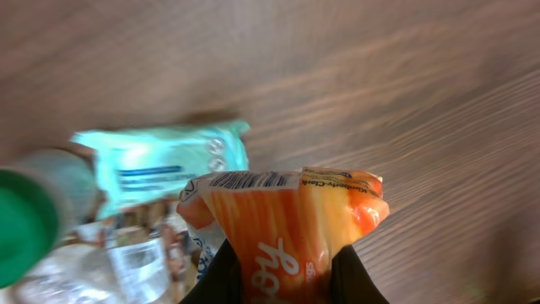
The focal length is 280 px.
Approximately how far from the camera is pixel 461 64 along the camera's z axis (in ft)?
0.85

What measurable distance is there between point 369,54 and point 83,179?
257 millimetres

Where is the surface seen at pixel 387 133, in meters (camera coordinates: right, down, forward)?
(0.112, -0.019, 0.261)

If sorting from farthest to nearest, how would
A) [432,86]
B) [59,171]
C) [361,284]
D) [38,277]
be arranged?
1. [432,86]
2. [38,277]
3. [59,171]
4. [361,284]

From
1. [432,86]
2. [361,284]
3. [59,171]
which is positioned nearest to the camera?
[361,284]

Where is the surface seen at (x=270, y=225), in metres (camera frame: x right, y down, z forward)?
(0.000, 0.020, 0.075)

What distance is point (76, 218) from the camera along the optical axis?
19.1 centimetres

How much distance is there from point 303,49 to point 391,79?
8.7 centimetres

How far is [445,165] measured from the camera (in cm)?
28.0

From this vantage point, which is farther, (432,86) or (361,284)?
(432,86)

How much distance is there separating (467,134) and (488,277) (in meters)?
0.18

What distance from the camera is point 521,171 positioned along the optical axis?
297 millimetres

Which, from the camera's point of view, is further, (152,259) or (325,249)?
(152,259)

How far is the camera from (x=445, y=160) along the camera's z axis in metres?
0.28

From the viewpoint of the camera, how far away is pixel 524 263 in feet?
1.07

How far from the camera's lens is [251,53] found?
0.23m

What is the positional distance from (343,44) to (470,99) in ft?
0.47

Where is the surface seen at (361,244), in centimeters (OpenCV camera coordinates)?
(9.4, 9.5, 28.4)

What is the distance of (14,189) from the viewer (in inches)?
5.90

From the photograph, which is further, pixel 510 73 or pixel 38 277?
pixel 510 73

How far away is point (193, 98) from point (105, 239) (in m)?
0.13

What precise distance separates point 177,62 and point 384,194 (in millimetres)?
228

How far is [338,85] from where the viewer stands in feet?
0.80
